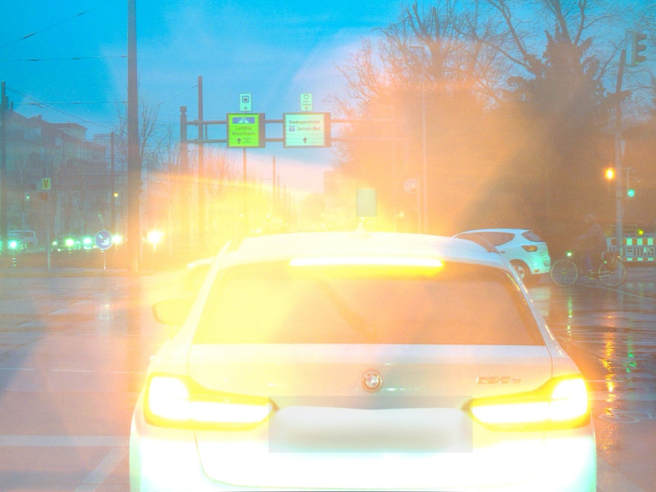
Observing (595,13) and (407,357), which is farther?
(595,13)

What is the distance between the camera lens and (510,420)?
4881 mm

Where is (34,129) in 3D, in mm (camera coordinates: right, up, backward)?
(-10150, 3991, -48608)

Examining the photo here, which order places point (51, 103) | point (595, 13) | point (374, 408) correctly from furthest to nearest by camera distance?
point (51, 103), point (595, 13), point (374, 408)

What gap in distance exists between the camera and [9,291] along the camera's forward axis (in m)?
44.2

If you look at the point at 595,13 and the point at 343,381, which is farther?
the point at 595,13

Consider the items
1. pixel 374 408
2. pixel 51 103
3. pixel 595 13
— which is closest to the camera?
pixel 374 408

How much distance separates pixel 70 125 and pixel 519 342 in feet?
148

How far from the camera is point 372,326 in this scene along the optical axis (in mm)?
4894

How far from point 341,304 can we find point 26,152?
45.0 metres

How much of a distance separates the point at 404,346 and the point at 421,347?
0.06m

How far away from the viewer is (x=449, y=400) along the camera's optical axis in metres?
4.87

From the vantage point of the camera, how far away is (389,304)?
16.1 feet

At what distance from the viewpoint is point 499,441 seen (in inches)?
192

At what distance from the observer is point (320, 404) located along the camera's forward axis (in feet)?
15.9

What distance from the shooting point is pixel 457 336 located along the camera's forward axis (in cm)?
489

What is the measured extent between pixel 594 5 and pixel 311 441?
41.8 feet

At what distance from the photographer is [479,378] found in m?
4.85

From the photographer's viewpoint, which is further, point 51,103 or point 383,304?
point 51,103

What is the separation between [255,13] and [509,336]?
213 ft

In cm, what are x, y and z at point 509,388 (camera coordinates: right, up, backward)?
(63, -49, -488)

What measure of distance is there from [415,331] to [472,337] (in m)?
0.20

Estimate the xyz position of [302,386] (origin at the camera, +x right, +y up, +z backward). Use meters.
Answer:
(-0.09, -0.48, -4.87)
